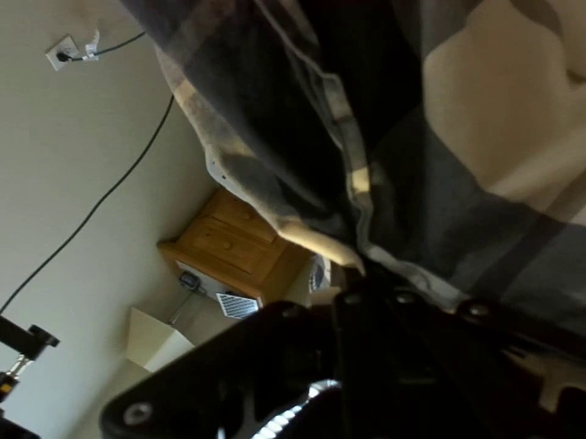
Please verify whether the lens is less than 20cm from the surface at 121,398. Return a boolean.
True
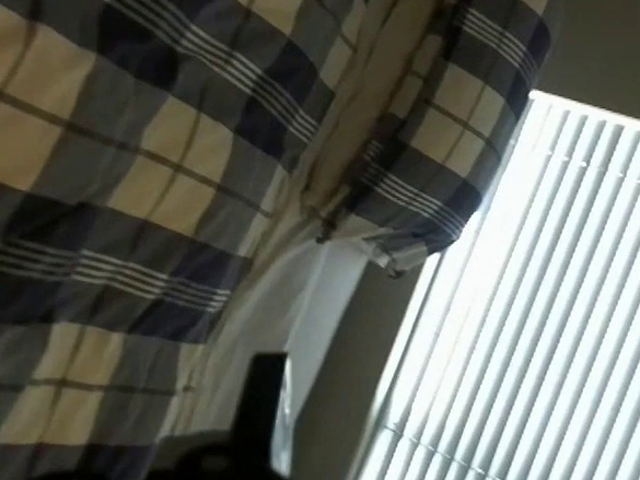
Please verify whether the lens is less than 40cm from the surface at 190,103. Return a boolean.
False
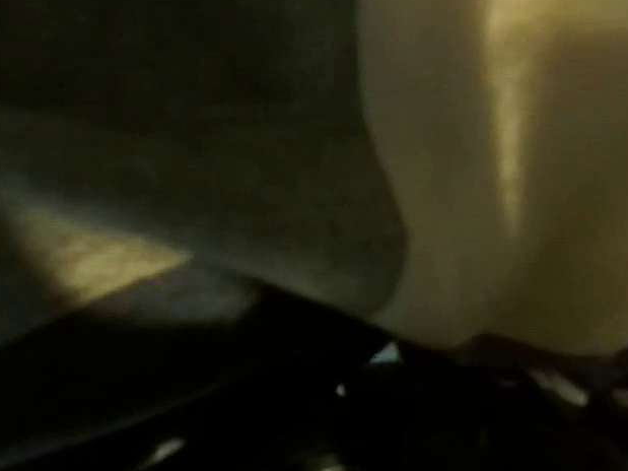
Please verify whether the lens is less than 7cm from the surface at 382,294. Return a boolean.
False
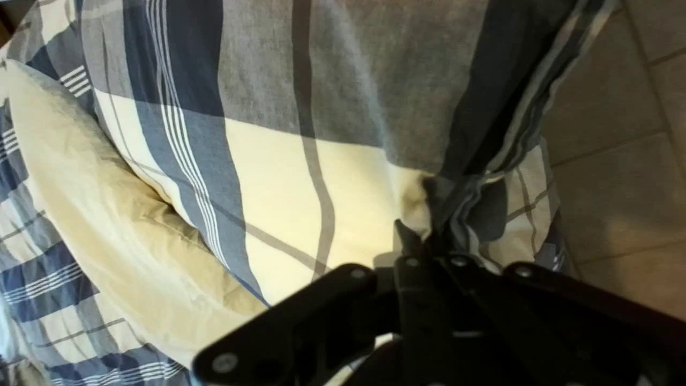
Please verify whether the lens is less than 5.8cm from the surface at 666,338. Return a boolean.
False
